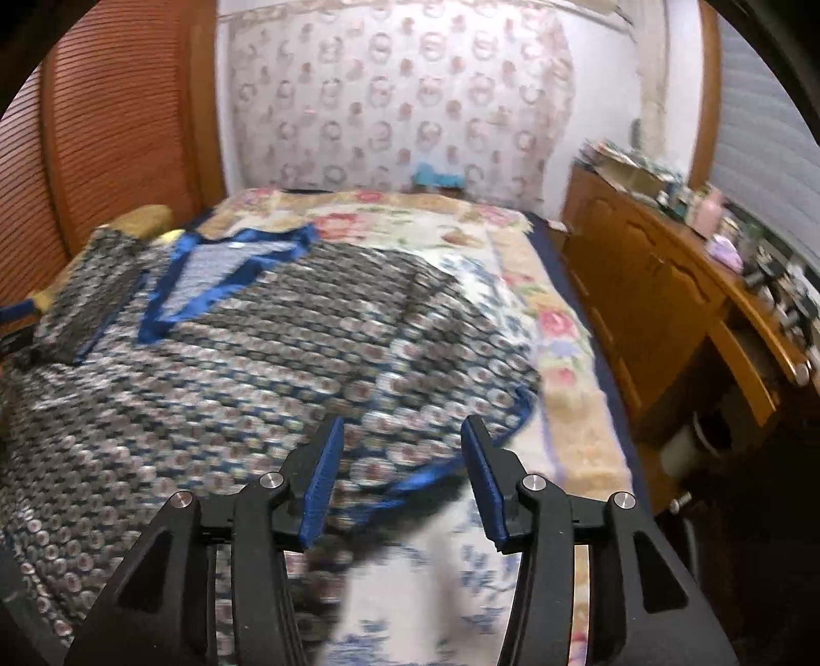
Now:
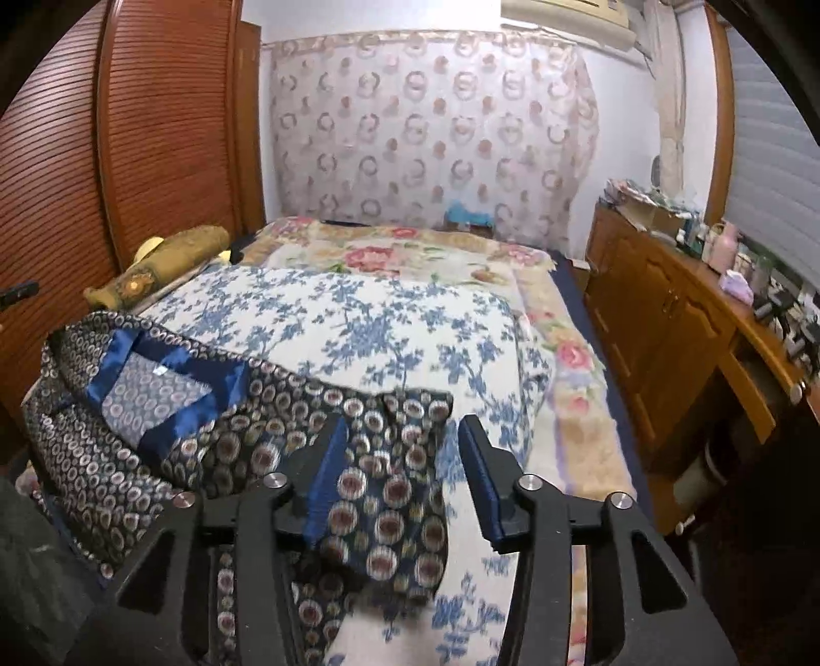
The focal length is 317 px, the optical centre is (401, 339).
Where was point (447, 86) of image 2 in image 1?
[414, 47]
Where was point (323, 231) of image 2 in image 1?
[285, 201]
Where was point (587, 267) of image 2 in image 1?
[563, 228]
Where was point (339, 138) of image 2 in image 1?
[300, 104]
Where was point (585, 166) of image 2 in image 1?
[561, 127]
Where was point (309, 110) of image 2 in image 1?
[269, 79]
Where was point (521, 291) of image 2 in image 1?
[496, 253]
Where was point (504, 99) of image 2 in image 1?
[474, 59]
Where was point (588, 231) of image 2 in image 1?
[563, 192]
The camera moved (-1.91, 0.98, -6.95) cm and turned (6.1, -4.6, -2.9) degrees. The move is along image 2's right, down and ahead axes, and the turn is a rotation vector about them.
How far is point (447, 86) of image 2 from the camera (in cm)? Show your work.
Match in image 1: (414, 47)
Lens distortion: too large to triangulate
Depth: about 152.6 cm
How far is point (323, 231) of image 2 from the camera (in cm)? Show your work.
Match in image 1: (285, 201)
Lens distortion: too large to triangulate
Depth: about 146.1 cm
